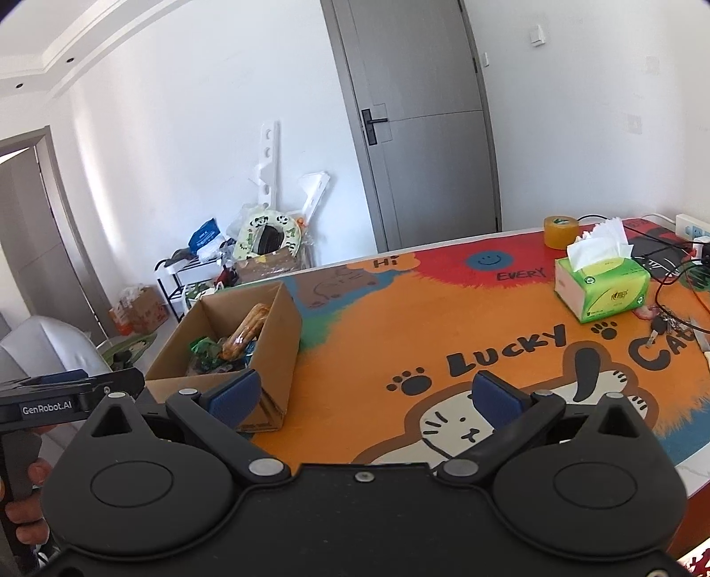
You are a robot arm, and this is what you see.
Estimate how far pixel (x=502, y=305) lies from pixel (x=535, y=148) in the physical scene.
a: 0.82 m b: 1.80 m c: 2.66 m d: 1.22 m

d: 1.22 m

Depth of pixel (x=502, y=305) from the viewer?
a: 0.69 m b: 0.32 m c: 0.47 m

c: 0.47 m

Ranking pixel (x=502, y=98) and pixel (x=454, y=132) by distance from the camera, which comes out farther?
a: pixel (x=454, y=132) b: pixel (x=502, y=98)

a: pixel (x=454, y=132)

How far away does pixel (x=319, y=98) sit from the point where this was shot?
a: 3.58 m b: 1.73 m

b: 1.73 m

